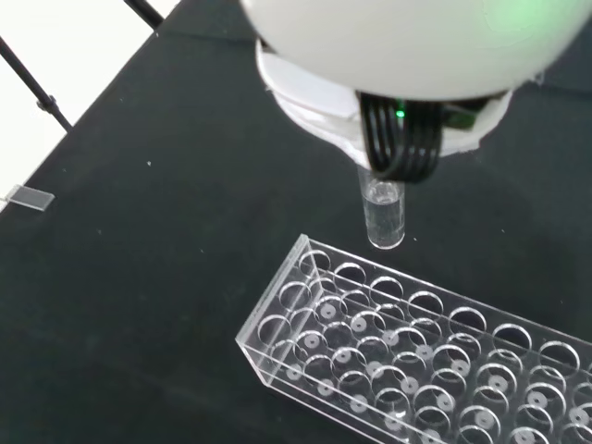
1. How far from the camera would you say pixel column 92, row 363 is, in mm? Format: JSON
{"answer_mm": 407}
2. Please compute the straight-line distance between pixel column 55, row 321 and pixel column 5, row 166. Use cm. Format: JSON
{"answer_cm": 31.1}
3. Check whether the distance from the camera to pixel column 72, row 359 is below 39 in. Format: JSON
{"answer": true}
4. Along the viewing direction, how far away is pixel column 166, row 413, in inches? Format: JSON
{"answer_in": 14.8}
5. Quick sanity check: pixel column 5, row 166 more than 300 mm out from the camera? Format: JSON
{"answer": true}
